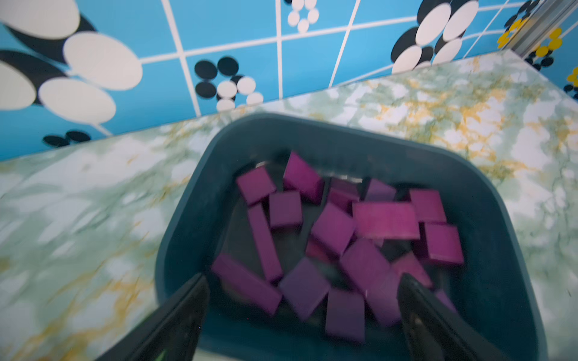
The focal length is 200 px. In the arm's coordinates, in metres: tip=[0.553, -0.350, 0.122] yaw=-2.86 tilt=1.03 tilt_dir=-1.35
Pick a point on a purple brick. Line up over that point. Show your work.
Purple brick: at (253, 288)
Spot straight below the gripper: (291, 291)
Error right in the picture: about -0.028 m
Error up in the picture: about 0.001 m
Picture right, in the arm's axes = (cos(yaw), sin(yaw)) = (cos(-2.86), sin(-2.86)) = (-0.961, -0.278)
Picture up, in the arm's axes = (-sin(yaw), cos(yaw)) = (0.278, -0.961)
Move = error right * picture right + error up * picture up = -0.028 * (-0.961, -0.278) + 0.001 * (0.278, -0.961) = (0.027, 0.007) m
Target = tip + move = (0.553, -0.350) + (0.027, 0.007) = (0.580, -0.343) m
Length of the move = sqrt(0.027^2 + 0.007^2) = 0.028 m
Lined up before the move (within 0.02 m)? 0.028 >= 0.02, so no
